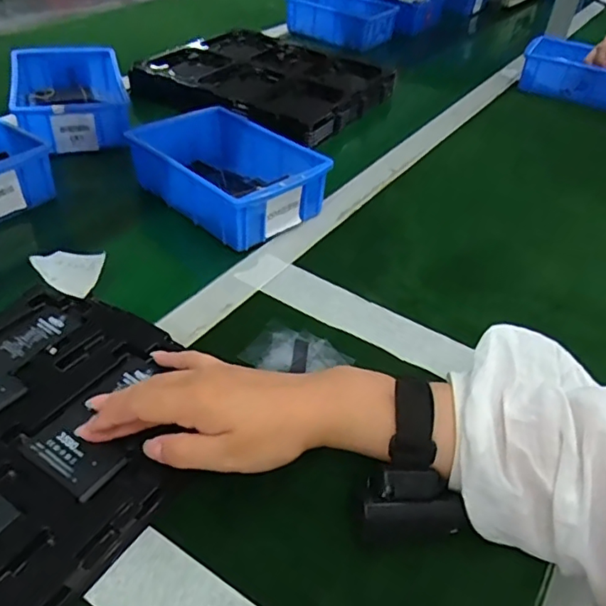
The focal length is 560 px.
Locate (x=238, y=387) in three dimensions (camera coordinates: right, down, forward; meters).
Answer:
(-0.040, 0.052, 0.348)

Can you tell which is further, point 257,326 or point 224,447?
point 257,326

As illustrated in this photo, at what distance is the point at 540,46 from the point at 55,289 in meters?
0.998

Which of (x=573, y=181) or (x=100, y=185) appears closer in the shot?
(x=100, y=185)

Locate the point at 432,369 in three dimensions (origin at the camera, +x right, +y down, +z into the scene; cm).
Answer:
(10.7, 5.5, 46.1)

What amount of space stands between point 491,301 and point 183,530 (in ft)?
1.152

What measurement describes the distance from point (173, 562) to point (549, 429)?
0.233 meters

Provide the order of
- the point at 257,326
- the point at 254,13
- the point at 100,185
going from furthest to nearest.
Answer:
the point at 254,13 > the point at 100,185 > the point at 257,326

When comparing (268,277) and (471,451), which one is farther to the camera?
(268,277)

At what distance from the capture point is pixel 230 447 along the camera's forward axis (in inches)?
12.79

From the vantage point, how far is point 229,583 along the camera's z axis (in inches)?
12.64

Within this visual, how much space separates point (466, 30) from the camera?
146.2cm

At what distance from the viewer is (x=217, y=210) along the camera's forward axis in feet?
1.791

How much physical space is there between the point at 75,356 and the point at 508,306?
0.374 meters

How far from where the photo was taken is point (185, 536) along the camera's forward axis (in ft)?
1.108

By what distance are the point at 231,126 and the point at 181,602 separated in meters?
0.514

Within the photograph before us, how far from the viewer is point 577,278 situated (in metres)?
0.607

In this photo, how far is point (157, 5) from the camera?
3.918 ft

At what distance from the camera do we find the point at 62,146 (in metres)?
0.690

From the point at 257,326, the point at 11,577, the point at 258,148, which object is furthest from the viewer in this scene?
the point at 258,148

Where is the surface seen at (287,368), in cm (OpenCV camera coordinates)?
(-1.2, 5.2, 44.7)

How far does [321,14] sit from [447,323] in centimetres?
85.8

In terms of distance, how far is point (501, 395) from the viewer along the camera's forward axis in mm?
349
